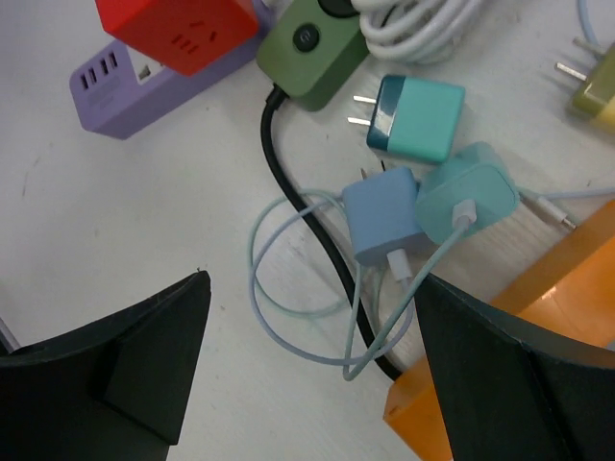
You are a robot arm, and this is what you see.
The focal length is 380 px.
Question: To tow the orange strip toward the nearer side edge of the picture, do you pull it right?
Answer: yes

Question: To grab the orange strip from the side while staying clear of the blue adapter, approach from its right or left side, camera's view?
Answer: right

